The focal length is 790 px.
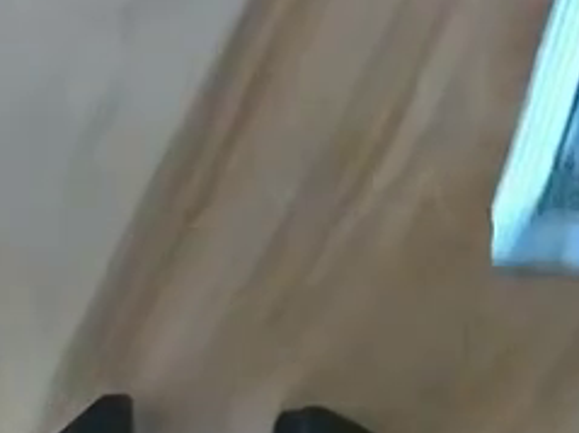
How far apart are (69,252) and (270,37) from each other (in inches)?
1.39

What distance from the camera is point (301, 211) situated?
0.095m

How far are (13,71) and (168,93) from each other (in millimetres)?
19

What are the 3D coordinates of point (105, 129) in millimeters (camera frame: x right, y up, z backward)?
(-22, 10, -93)

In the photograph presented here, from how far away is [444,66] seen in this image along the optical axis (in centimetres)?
9.2

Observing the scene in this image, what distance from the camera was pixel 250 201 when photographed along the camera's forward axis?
95mm

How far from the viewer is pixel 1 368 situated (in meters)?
0.099

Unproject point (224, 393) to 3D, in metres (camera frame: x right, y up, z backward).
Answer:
(-0.008, -0.023, -0.100)

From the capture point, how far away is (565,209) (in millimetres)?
95

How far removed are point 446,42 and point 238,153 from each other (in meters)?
0.025

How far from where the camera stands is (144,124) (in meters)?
0.093

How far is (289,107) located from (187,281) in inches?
0.95

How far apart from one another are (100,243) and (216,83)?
0.024 metres

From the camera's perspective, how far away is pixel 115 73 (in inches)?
3.62

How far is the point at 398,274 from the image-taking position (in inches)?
3.81

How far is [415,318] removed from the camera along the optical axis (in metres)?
0.098

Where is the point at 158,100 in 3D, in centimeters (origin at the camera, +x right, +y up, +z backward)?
(-1.5, 1.4, -9.3)

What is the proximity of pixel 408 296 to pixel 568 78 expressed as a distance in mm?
29
